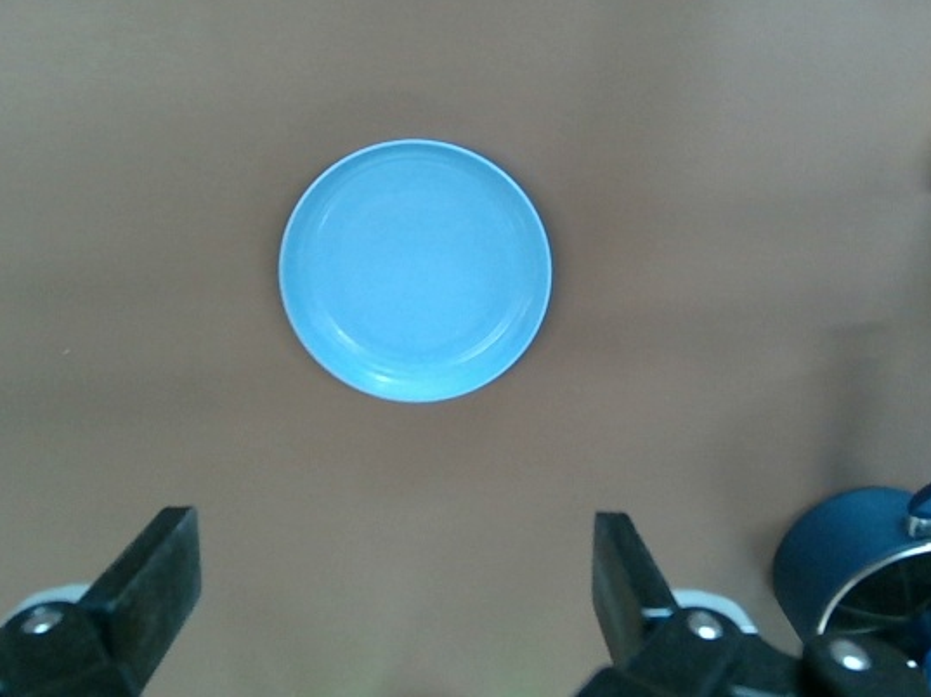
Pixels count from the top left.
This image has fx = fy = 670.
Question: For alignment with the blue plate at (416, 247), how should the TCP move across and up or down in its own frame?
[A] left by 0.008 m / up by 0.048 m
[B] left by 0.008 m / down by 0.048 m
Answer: [A] left by 0.008 m / up by 0.048 m

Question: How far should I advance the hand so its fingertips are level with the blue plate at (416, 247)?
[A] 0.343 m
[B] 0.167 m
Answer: [A] 0.343 m

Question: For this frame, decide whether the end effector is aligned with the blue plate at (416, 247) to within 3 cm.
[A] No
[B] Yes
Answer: [A] No

